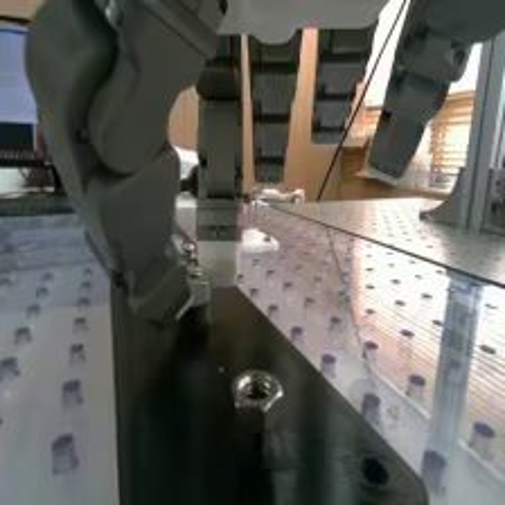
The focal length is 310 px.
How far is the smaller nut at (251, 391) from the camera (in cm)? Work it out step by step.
Real span ≈ 1.3 cm
Edge pixels: (233, 391), (282, 391)
Span in the image = 282 − 233 = 49 px
Depth = focal length × real span / span in the image = 310 × 1.3 / 49 = 8.2 cm
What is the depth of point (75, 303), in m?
0.176
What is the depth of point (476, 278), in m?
0.230
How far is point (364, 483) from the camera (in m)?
0.075
